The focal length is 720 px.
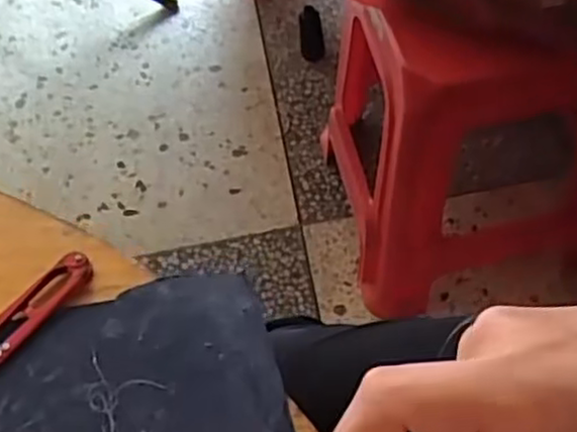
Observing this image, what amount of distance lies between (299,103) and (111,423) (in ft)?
3.43

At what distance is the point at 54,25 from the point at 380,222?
85.2 cm

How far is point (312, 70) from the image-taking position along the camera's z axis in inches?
54.76

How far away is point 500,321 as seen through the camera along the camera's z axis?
19.5 cm

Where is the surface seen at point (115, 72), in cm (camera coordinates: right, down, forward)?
(-32.2, -27.0, 141.6)

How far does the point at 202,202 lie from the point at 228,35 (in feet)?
1.22

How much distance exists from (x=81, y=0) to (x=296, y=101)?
1.658 feet

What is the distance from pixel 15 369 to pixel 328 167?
0.93 meters

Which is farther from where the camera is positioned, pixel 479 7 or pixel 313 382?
pixel 479 7

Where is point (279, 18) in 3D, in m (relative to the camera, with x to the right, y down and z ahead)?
(-0.013, -0.390, 1.459)

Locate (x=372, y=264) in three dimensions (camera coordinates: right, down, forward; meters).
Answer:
(0.131, 0.076, 1.086)

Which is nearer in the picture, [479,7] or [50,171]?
[479,7]

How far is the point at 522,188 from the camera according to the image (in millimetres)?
1204

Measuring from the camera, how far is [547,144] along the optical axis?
46.04 inches

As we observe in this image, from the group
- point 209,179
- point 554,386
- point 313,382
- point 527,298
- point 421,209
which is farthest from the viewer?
point 209,179

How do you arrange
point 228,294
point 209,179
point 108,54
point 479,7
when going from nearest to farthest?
1. point 228,294
2. point 479,7
3. point 209,179
4. point 108,54

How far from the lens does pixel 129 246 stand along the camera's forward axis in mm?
1220

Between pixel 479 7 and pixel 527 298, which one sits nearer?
pixel 479 7

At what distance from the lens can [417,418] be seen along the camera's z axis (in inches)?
6.92

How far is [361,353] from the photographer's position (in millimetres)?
537

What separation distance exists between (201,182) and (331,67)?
34.7 cm

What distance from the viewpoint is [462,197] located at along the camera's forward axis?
47.61 inches

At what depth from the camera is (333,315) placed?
3.710ft
